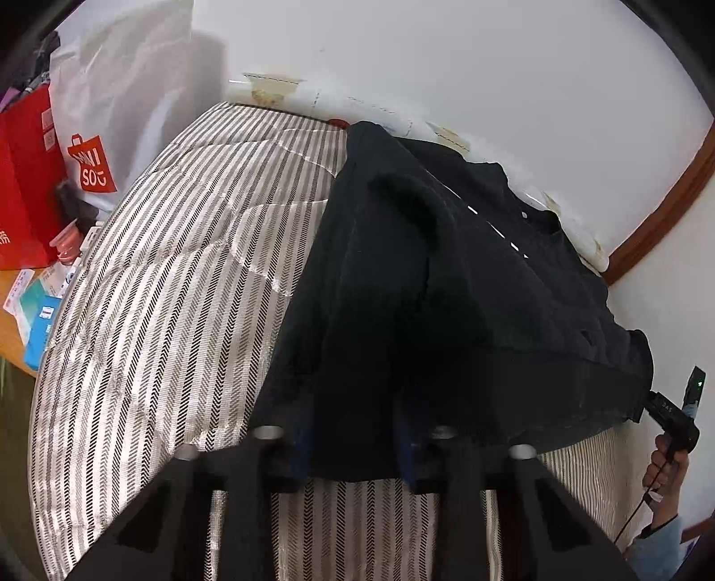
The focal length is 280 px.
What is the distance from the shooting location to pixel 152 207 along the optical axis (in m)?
0.15

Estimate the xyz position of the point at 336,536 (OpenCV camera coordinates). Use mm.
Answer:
(-9, 108, 98)

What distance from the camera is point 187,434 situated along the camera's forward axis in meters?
0.10

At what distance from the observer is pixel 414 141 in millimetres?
280

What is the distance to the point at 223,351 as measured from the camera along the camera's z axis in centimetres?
12.6

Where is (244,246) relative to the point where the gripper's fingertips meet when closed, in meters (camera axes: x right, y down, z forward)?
(-0.069, -0.074, 0.030)

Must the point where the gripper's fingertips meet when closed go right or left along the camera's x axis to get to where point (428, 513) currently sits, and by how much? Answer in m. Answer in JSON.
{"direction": "right", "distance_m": 0.041}

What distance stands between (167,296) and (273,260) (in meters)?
0.07

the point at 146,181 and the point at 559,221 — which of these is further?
the point at 559,221

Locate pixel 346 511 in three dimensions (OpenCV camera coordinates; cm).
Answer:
(-0.4, 9.7, 10.6)

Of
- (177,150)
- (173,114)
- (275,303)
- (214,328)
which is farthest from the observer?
(173,114)

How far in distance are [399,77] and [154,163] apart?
32.0 cm

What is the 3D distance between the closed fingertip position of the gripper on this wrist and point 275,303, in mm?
61

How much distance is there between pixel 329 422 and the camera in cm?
10.5

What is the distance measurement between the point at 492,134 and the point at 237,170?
0.38 m

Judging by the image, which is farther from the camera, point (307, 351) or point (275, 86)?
point (275, 86)

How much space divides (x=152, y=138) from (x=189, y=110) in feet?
0.21

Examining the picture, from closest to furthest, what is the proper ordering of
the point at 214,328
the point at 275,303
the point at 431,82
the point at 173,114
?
the point at 214,328
the point at 275,303
the point at 173,114
the point at 431,82

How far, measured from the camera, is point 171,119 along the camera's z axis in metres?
0.23

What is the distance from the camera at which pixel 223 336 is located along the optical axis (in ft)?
0.42

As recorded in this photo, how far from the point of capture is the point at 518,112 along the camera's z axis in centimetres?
29.1

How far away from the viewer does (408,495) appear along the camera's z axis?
0.392 feet

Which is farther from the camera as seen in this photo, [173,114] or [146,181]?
[173,114]

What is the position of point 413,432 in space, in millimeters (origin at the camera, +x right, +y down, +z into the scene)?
(19, 39, 80)

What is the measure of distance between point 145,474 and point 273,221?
0.17 m

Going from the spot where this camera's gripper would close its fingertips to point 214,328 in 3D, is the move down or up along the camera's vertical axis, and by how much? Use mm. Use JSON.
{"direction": "up", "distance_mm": 25}

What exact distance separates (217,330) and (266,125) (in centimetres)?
25.2
